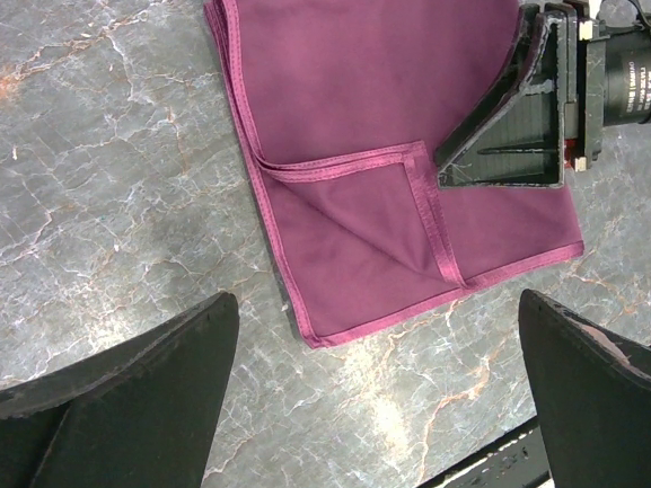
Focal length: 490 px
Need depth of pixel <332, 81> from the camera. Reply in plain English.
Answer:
The camera is separated from pixel <332, 81> by 0.338 m.
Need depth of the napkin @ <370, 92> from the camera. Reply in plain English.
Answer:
The camera is separated from the napkin @ <370, 92> by 0.346 m.
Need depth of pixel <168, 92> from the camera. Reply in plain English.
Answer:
The camera is separated from pixel <168, 92> by 0.310 m.
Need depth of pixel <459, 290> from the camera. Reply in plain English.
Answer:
The camera is separated from pixel <459, 290> by 0.362 m.
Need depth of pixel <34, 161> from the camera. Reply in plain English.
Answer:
The camera is separated from pixel <34, 161> by 0.290 m.
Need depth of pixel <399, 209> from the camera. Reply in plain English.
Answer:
The camera is separated from pixel <399, 209> by 0.350 m.
